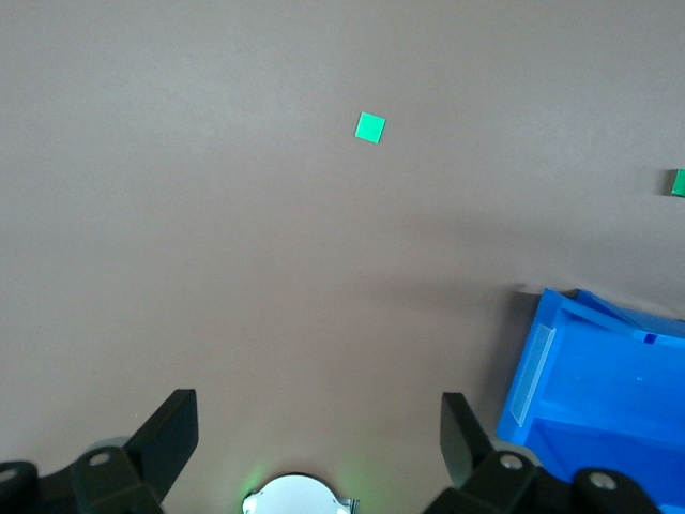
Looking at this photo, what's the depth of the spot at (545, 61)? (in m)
0.527 m

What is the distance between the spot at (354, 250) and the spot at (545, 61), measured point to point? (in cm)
34.8 cm

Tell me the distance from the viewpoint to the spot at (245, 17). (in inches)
20.7 in

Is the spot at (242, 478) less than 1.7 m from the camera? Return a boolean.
true

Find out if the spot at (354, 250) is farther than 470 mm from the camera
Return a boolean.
true

